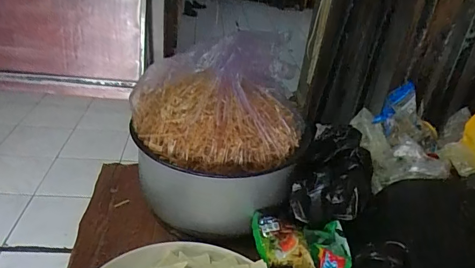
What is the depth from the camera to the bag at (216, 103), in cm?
52.3
